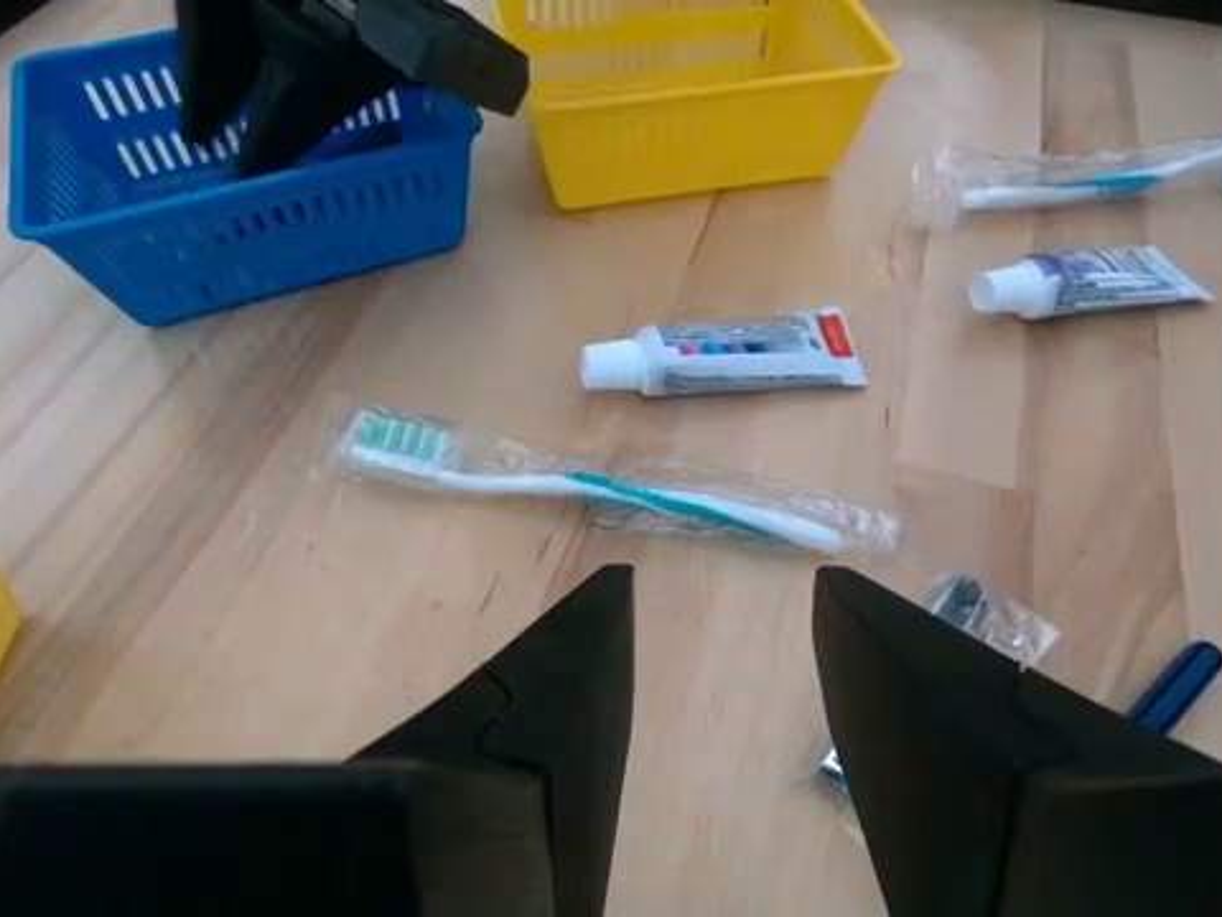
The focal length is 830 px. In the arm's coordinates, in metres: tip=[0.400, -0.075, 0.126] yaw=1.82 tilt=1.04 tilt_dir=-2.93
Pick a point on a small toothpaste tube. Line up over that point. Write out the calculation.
Small toothpaste tube: at (721, 355)
Where the gripper would land: (667, 859)
Gap right in the picture ≈ 0.018 m
Gap up in the picture ≈ 0.152 m
Picture right, in the arm's axes = (cos(yaw), sin(yaw)) = (cos(1.82), sin(1.82)) = (-0.247, 0.969)
Picture up, in the arm's axes = (-sin(yaw), cos(yaw)) = (-0.969, -0.247)
Move = gap right · picture right + gap up · picture up = 0.018 · (-0.247, 0.969) + 0.152 · (-0.969, -0.247) = (-0.152, -0.020) m
Target = tip + move = (0.400, -0.075) + (-0.152, -0.020) = (0.248, -0.095) m
Distance to move = √((-0.152)² + (-0.020)²) = 0.153 m
Lined up before moving (within 0.02 m)? 0.153 ≥ 0.02, so no
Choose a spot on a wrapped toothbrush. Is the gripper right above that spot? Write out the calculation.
Wrapped toothbrush: at (607, 485)
Where the gripper would land: (667, 859)
Gap right in the picture ≈ -0.019 m
Gap up in the picture ≈ 0.106 m
Picture right, in the arm's axes = (cos(yaw), sin(yaw)) = (cos(1.82), sin(1.82)) = (-0.247, 0.969)
Picture up, in the arm's axes = (-sin(yaw), cos(yaw)) = (-0.969, -0.247)
Move = gap right · picture right + gap up · picture up = -0.019 · (-0.247, 0.969) + 0.106 · (-0.969, -0.247) = (-0.098, -0.045) m
Target = tip + move = (0.400, -0.075) + (-0.098, -0.045) = (0.302, -0.120) m
Distance to move = √((-0.098)² + (-0.045)²) = 0.108 m
Lined up (within 0.02 m)? 0.108 ≥ 0.02, so no
